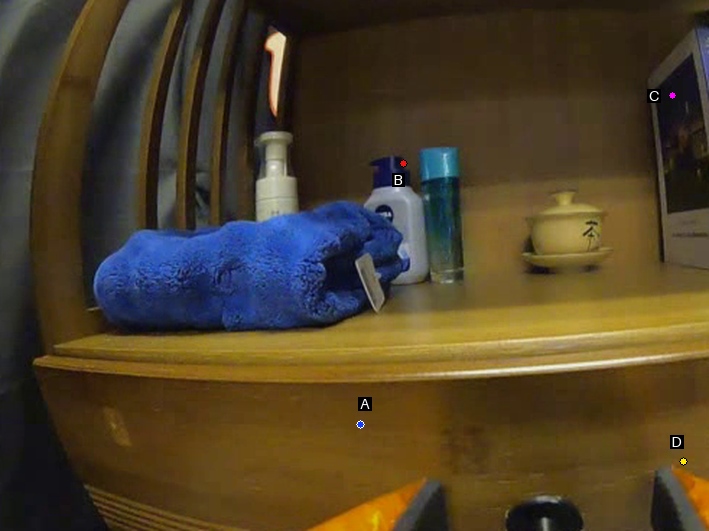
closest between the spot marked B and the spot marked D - the spot marked D
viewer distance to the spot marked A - 0.183 m
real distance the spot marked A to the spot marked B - 0.418 m
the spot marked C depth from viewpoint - 0.380 m
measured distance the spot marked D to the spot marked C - 0.441 m
